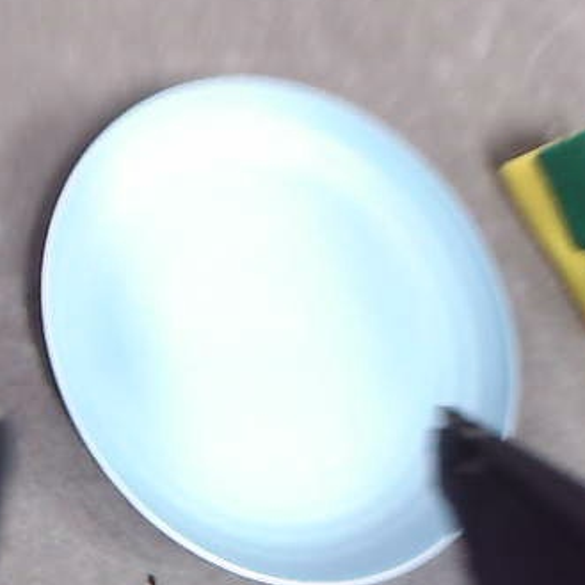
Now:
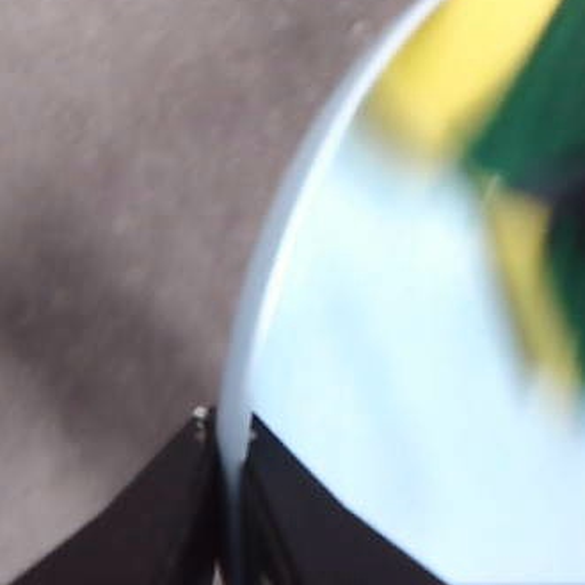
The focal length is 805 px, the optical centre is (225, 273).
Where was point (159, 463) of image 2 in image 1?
on the gripper
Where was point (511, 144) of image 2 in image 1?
out of view
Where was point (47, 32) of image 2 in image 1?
[326, 69]
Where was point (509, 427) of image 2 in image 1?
out of view
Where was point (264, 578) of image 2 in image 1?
on the gripper
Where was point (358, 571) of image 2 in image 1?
on the gripper
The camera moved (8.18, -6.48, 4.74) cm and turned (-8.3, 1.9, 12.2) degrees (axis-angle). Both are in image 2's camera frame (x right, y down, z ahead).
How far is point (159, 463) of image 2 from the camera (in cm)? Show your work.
Same point in image 1: it moves with the camera, so can't triangulate
Depth ≈ 10.9 cm
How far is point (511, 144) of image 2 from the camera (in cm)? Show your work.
Same point in image 1: out of view, so can't triangulate
Depth ≈ 16.8 cm
